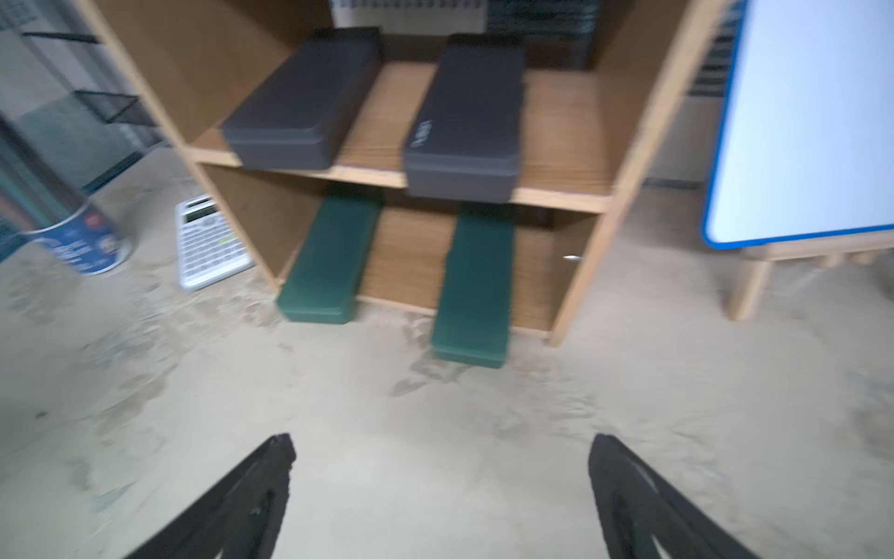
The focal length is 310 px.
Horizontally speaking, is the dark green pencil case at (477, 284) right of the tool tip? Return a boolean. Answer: true
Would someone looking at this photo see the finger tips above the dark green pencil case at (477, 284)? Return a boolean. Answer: false
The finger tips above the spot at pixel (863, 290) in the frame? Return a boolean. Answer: false
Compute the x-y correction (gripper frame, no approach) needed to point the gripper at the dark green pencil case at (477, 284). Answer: 3.3 centimeters to the right, then 5.9 centimeters down
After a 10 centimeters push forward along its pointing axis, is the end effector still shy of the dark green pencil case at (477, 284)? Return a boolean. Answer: true
